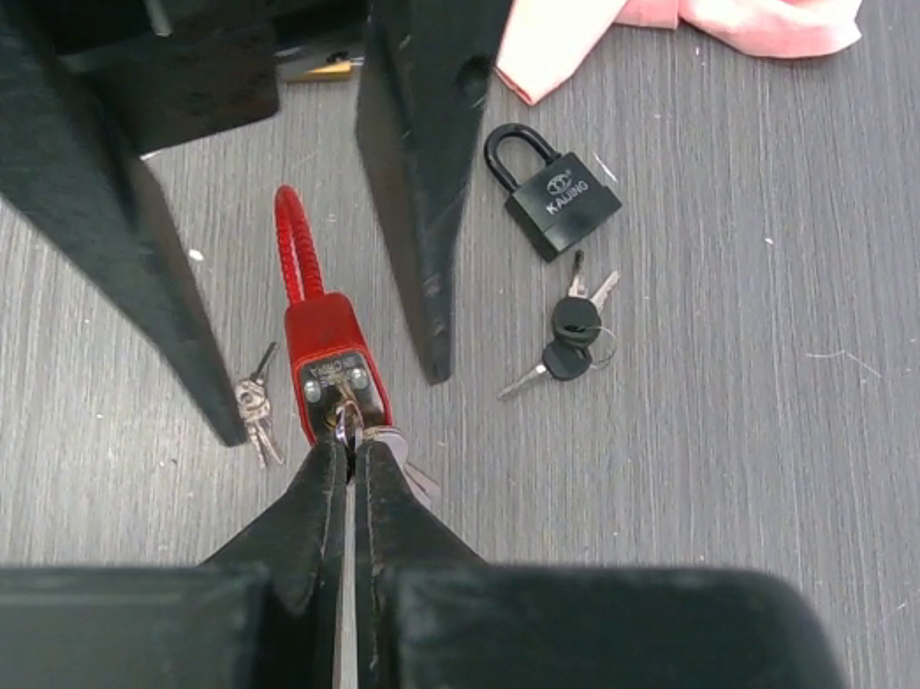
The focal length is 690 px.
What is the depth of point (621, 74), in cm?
46.6
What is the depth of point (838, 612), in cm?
43.1
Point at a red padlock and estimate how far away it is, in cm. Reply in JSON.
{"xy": [333, 368], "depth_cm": 14.6}
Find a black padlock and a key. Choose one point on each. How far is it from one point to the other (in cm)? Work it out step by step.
Black padlock: pixel (560, 204), depth: about 41.8 cm
Key: pixel (565, 362), depth: about 42.4 cm
Gap across the image: about 9.6 cm
Depth gap = 42.4 - 41.8 = 0.6 cm
Distance = sqrt(gap across the image^2 + depth gap^2) = sqrt(9.6^2 + 0.6^2) = 9.6 cm
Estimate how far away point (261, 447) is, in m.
0.400
